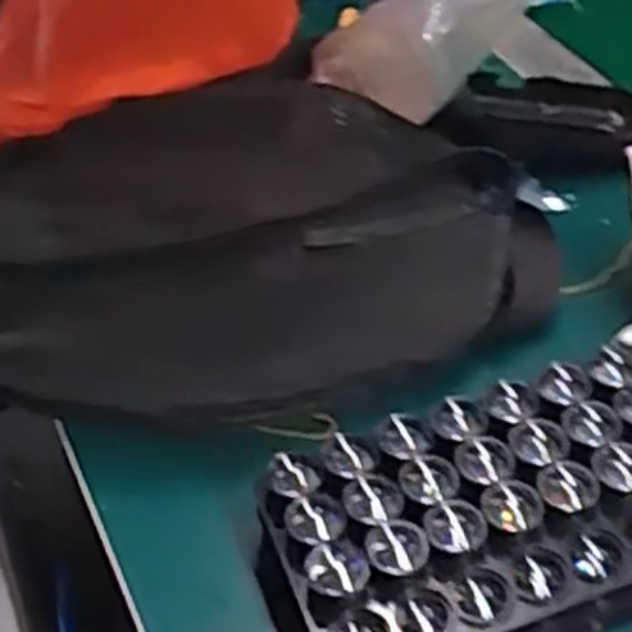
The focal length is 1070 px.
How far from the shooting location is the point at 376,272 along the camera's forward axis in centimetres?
52.5

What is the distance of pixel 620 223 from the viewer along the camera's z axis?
0.577m

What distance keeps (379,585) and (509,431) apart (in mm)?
84

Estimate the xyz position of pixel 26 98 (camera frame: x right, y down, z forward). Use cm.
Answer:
(-15.4, -11.5, 57.6)

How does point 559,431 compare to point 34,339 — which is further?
point 34,339

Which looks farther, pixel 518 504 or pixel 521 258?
pixel 521 258

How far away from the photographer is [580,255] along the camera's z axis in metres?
0.563

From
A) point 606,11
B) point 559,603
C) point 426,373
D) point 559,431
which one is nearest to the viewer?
point 559,603

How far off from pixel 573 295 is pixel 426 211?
0.279 ft

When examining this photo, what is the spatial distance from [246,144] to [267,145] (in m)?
0.012

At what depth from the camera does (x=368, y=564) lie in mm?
385

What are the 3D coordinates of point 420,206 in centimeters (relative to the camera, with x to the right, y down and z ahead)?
(5.3, -5.5, 54.2)

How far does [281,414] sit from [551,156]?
25.3 cm

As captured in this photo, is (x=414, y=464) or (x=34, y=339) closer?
(x=414, y=464)

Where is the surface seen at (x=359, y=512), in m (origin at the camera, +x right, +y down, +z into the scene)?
(0.017, 0.075, 0.404)

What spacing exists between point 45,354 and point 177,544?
129mm

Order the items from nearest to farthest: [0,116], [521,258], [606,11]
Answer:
1. [521,258]
2. [0,116]
3. [606,11]

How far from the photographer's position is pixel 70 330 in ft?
1.760

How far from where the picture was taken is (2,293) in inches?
21.02

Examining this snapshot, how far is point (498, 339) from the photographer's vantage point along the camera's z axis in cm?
51.6

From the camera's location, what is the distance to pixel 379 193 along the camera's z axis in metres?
0.552

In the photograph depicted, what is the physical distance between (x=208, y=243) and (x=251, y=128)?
7.5cm

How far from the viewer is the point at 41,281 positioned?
0.537 m
